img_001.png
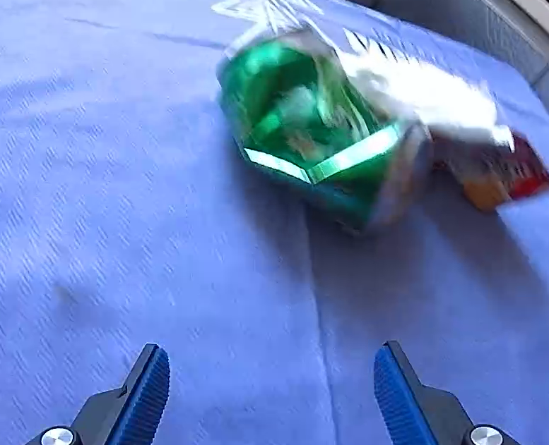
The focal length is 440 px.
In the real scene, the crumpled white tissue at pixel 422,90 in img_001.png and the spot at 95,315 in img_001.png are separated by 21 cm, point to point.
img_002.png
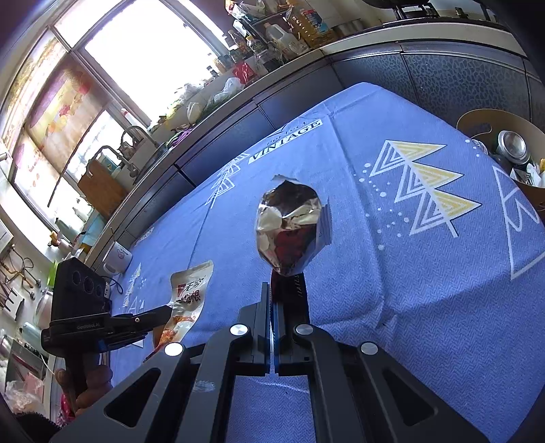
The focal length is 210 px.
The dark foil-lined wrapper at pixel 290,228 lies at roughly 8 cm from the camera.
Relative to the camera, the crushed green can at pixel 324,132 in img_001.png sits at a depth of 19 cm.
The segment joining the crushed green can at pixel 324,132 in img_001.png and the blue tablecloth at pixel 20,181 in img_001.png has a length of 13 cm.
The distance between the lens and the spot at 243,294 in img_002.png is 21 cm.
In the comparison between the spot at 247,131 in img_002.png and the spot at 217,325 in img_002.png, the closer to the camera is the spot at 217,325 in img_002.png.
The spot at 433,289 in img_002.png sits 10 cm from the camera.
